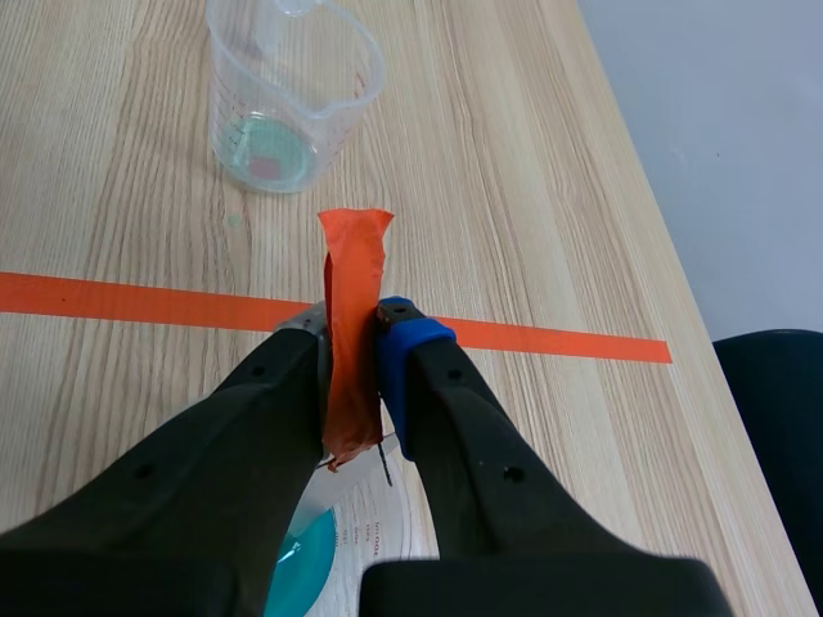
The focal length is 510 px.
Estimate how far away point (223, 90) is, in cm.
25.1
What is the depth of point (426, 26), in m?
0.473
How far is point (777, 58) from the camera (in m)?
0.702
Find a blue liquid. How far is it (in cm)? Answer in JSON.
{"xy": [306, 555], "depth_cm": 21.1}
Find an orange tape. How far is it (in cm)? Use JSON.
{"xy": [30, 295], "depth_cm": 23.0}
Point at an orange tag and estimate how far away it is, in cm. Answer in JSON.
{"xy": [352, 275], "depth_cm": 11.2}
